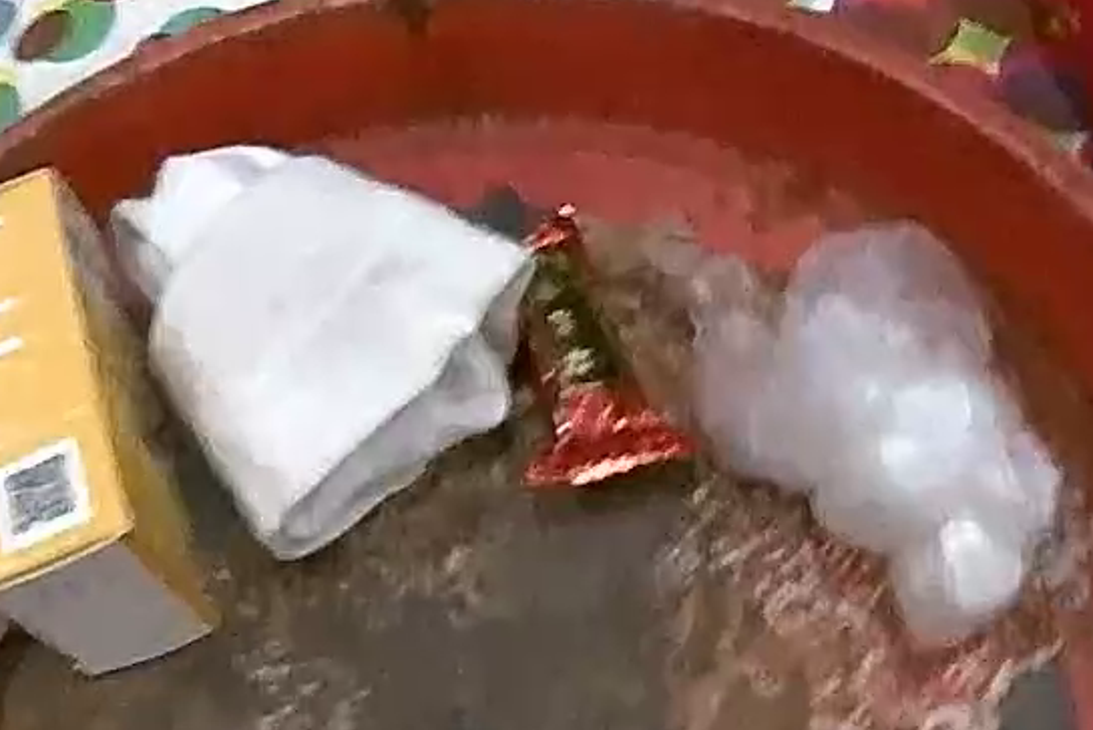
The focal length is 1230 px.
1. which direction does the folded white cloth located at column 320, row 338 have to move sideways to be centered in the pic?
Right.
2. What horizontal direction, left or right, takes the yellow box located at column 37, row 415 to the folded white cloth located at column 320, row 338 in this picture?
Right.
3. I'm trying to figure out the layout here. Is the folded white cloth located at column 320, row 338 on the left or the right of the red foil wrapper in the photo?
Left.
4. Is the folded white cloth located at column 320, row 338 narrower than a width of 0.03 m?
Nope.
